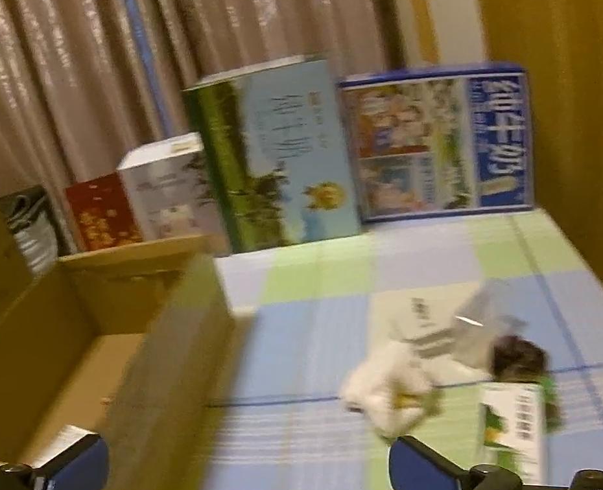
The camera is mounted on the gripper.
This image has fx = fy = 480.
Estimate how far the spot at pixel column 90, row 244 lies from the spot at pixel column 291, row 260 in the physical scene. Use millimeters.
342 mm
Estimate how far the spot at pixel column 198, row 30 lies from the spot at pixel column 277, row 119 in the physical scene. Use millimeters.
1027 mm
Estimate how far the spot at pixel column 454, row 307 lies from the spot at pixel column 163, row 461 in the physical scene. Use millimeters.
365 mm
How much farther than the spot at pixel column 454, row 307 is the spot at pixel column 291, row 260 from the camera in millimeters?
174 mm
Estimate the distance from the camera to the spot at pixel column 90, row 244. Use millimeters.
764 mm
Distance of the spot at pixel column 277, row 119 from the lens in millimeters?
669 mm
